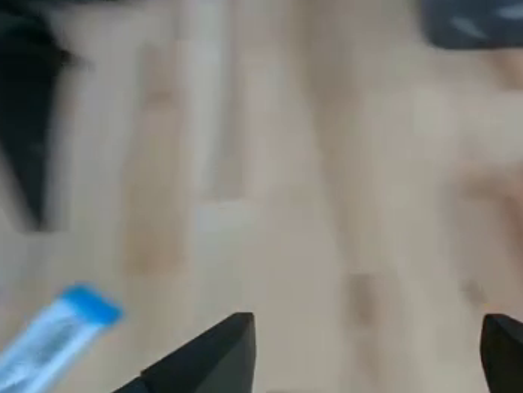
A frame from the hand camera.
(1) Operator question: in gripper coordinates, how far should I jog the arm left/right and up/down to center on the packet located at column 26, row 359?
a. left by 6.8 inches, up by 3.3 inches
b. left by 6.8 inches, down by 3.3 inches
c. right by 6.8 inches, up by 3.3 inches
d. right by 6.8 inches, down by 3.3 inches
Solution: b
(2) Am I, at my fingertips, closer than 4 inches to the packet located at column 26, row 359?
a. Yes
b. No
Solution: b
